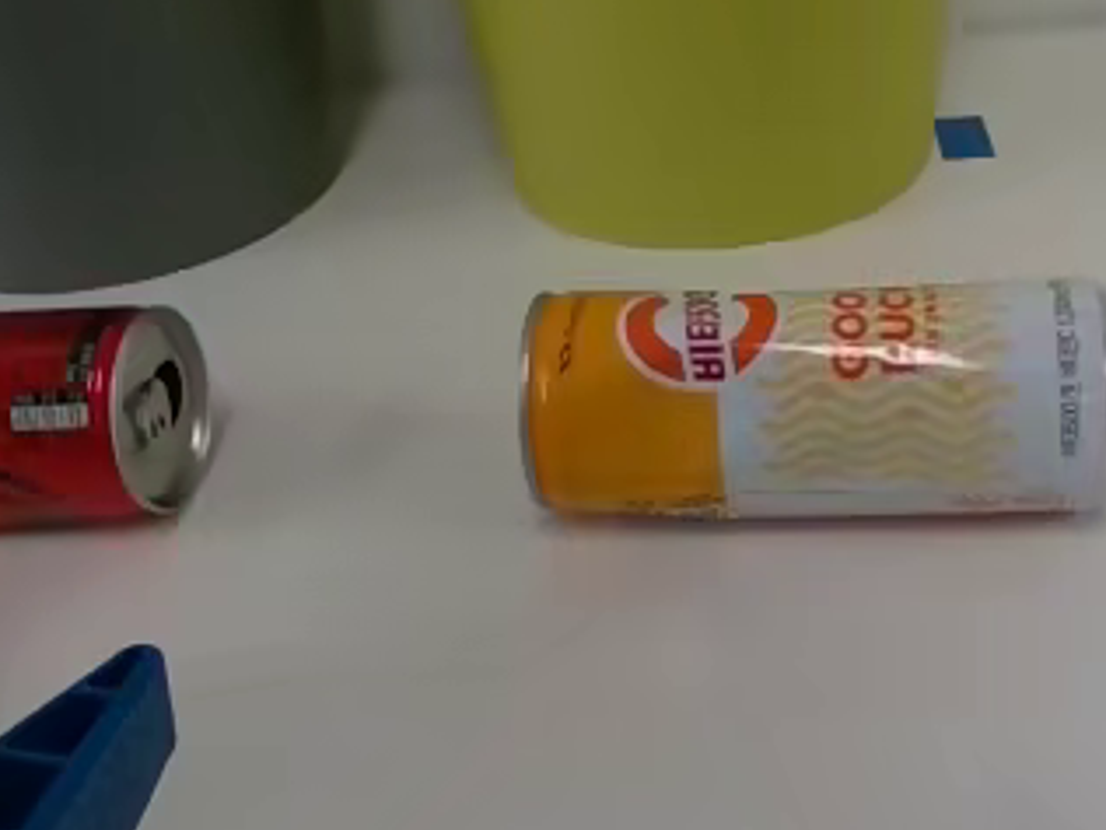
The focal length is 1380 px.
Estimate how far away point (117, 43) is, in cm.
42.7
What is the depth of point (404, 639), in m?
0.304
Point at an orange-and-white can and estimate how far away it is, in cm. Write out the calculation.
Location: (824, 393)
Edges: (821, 292), (827, 519)
Span in pixels = sqrt((827 - 821)^2 + (519 - 292)^2) = 227 px
True span: about 5.2 cm
Depth = focal length * true span / span in pixels = 1380 * 5.2 / 227 = 31.6 cm
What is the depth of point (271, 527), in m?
0.344
